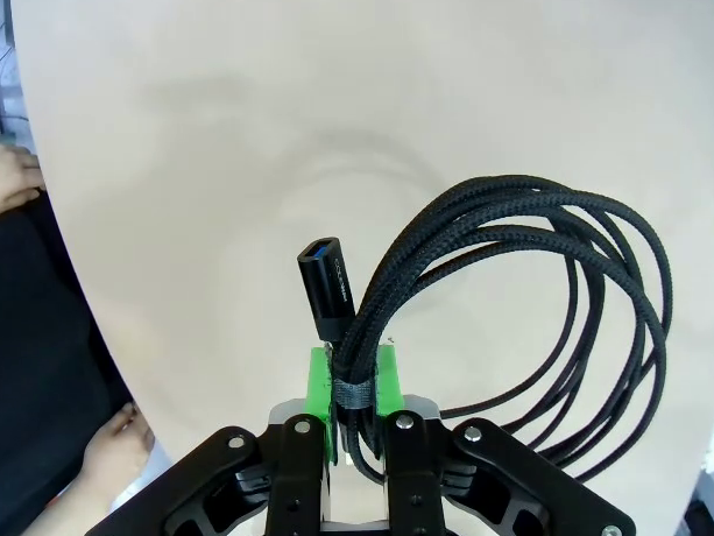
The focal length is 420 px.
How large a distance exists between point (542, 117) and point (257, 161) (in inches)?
7.75

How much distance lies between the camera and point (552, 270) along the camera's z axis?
0.936ft

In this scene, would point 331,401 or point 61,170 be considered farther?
point 61,170

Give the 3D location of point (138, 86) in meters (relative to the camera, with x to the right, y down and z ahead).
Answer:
(-0.167, -0.138, 0.272)

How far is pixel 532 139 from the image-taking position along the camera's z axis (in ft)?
0.842

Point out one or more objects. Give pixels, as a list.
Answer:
- cable (532,300)

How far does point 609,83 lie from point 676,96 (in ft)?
0.201

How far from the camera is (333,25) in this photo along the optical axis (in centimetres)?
24.6

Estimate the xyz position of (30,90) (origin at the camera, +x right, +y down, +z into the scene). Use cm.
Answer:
(-29.8, -16.3, 27.8)

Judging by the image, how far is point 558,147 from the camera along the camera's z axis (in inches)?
10.09

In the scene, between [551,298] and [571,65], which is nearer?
[571,65]

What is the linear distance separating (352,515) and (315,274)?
37.0 centimetres

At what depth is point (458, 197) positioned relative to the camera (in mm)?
123

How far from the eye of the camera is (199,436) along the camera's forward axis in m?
0.381

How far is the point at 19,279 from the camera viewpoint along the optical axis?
35.6 cm

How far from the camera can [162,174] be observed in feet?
0.963

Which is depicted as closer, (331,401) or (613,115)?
(331,401)

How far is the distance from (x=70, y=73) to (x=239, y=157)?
0.182 m
